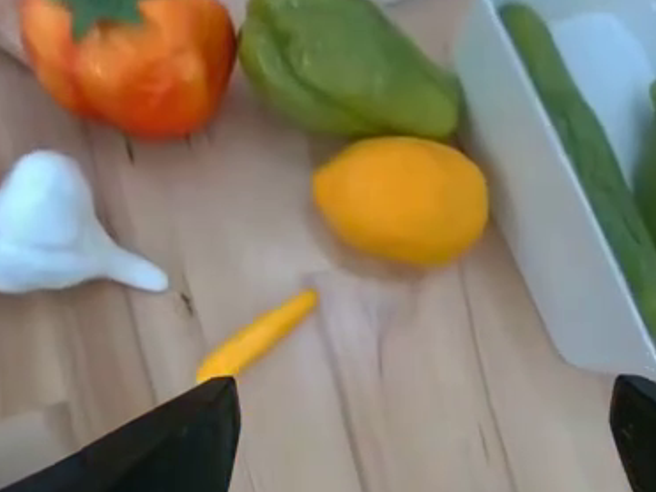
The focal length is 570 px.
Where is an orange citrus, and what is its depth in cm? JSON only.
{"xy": [402, 197], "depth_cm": 23.6}
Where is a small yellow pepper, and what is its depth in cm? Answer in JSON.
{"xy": [255, 335], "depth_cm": 25.4}
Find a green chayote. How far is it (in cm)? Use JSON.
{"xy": [340, 64], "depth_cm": 22.7}
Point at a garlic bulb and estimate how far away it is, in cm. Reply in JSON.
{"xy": [41, 227], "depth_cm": 20.8}
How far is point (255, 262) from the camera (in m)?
0.270
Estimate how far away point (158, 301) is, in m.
0.259
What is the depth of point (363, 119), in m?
0.241
